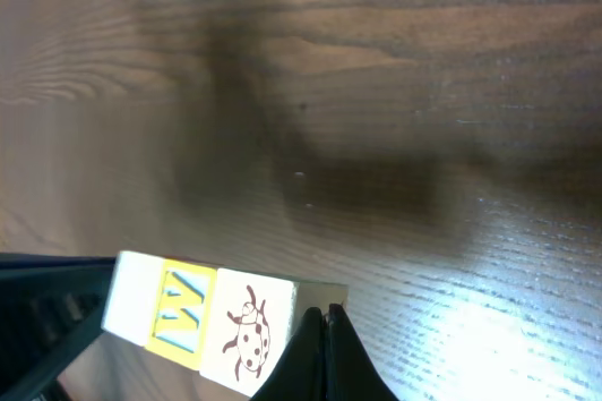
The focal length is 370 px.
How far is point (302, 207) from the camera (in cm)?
19.4
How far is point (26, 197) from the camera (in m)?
0.57
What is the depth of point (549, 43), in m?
0.12
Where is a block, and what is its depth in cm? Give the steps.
Position in the image: (212, 316)
Edge pixels: (214, 380), (231, 270)
Span in pixels = √((231 − 214)² + (380 − 270)²) = 111 px
Actual span ≈ 3.1 cm
Distance from the camera = focal length × actual span ÷ span in pixels = 370 × 3.1 ÷ 111 = 10.3 cm
